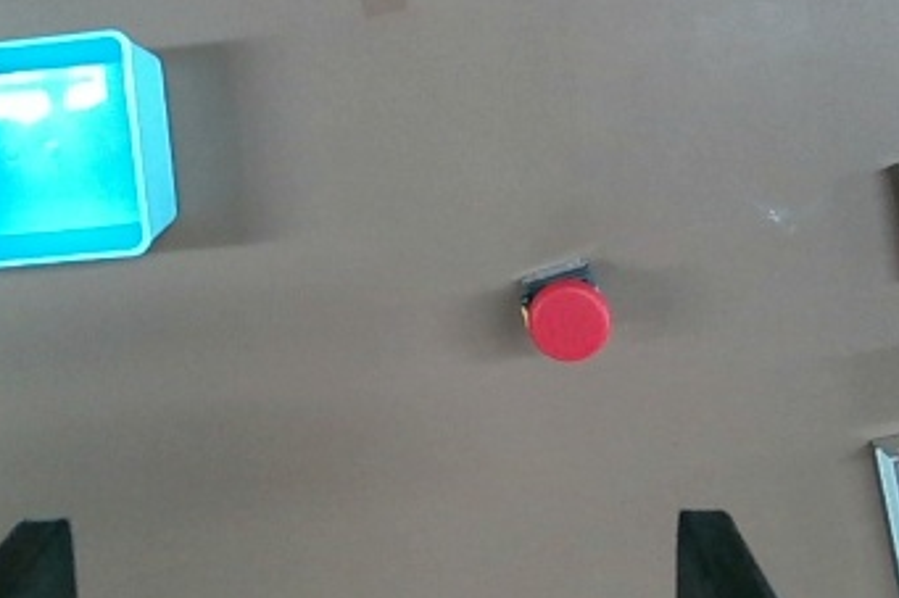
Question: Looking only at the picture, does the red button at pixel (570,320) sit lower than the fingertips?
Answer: no

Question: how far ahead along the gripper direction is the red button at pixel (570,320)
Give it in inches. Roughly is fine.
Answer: approximately 12 in

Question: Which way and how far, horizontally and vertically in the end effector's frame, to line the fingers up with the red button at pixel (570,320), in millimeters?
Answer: right: 68 mm, then down: 44 mm

